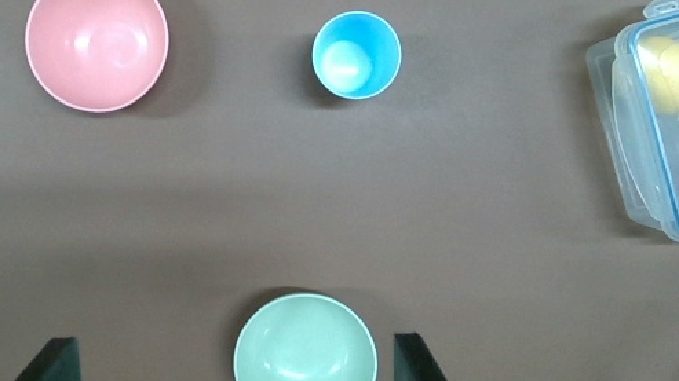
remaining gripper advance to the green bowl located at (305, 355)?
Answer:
It's 358 millimeters.
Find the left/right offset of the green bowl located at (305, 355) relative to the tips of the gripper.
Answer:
About 46 millimeters right.
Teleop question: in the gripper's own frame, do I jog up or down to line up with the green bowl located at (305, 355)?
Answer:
It's down.
